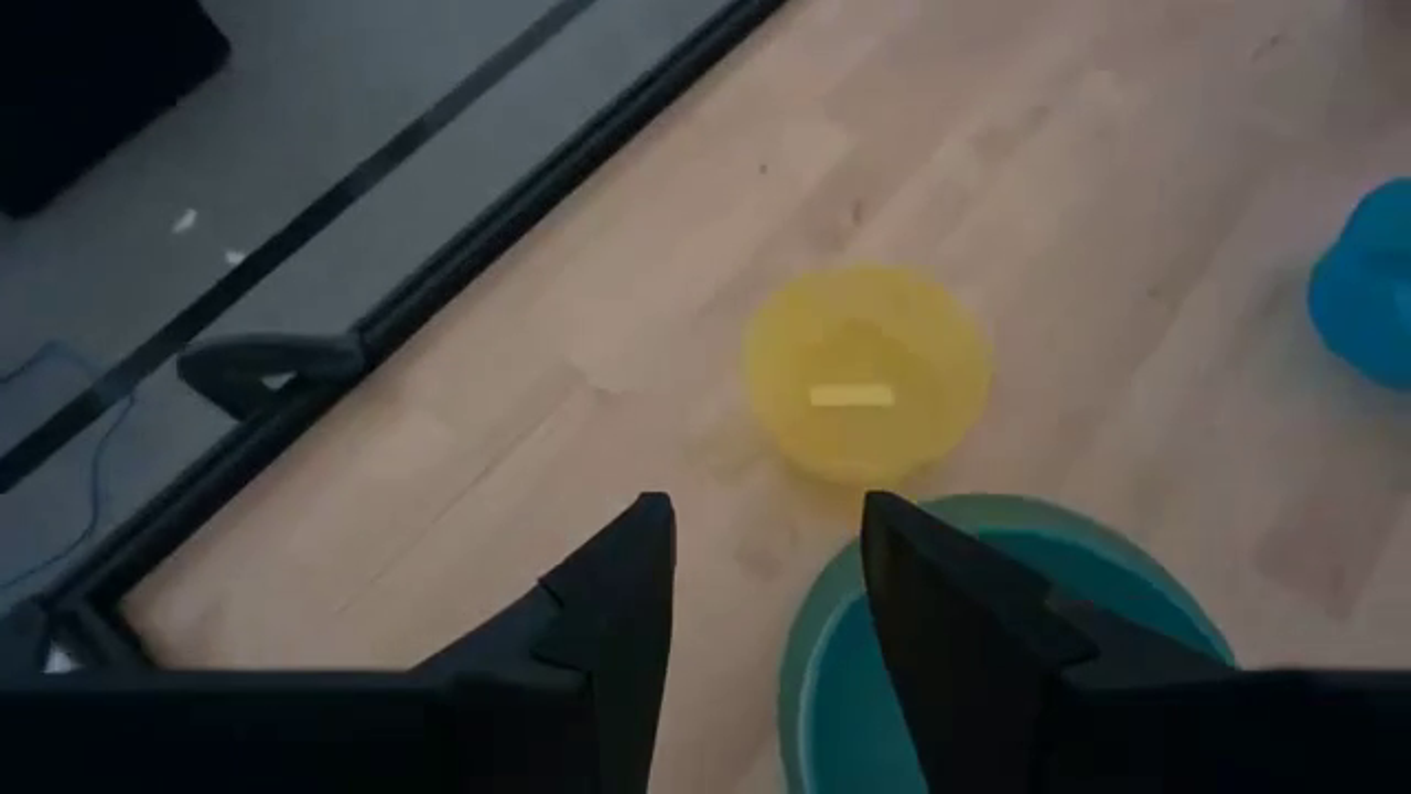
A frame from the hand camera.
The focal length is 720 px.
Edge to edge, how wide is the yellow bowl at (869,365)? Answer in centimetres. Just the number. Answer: 11.7
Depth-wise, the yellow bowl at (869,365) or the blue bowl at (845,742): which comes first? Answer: blue bowl
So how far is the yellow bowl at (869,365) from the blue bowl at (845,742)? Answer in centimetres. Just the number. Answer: 19.8
